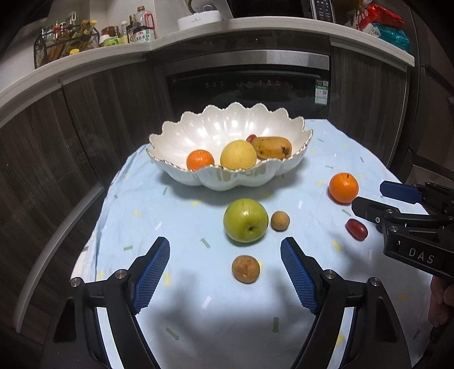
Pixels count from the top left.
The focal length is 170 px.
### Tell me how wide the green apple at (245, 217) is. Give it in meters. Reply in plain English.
The breadth of the green apple at (245, 217) is about 0.047 meters.

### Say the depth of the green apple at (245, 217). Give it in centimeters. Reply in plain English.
The z-distance from the camera to the green apple at (245, 217) is 16.8 centimeters.

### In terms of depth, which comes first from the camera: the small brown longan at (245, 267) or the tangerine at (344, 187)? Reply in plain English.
Comparing the small brown longan at (245, 267) and the tangerine at (344, 187), the smaller distance from the camera belongs to the small brown longan.

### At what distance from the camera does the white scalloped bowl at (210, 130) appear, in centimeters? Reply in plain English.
Measured from the camera, the white scalloped bowl at (210, 130) is 37.9 centimeters away.

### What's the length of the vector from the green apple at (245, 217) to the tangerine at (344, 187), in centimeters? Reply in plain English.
Taking depth into account, the green apple at (245, 217) and the tangerine at (344, 187) are 14.7 centimeters apart.

